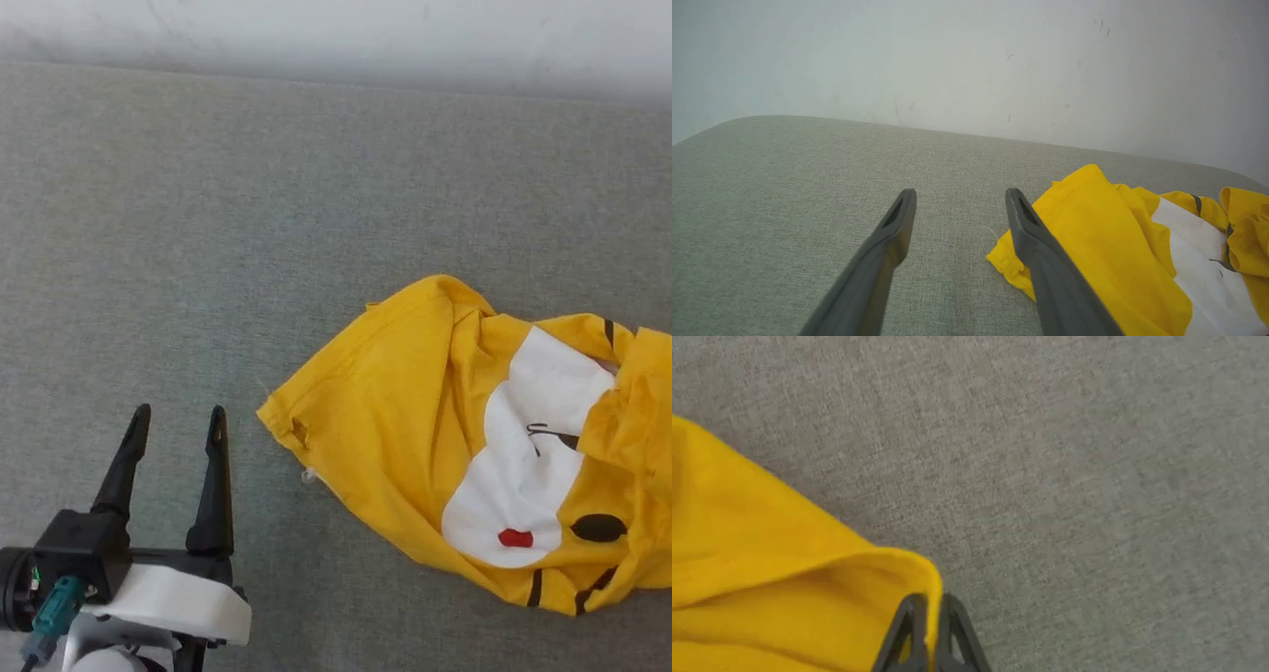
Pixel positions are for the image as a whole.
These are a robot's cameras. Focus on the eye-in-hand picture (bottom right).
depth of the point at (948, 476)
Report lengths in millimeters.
157 millimeters
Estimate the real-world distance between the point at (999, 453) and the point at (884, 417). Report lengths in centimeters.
4.4 centimeters
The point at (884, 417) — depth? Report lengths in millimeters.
161 millimeters
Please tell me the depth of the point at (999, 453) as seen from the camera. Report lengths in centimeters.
16.2 centimeters
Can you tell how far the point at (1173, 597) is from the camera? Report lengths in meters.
0.152 meters
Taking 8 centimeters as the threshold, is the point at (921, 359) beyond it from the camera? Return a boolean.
True
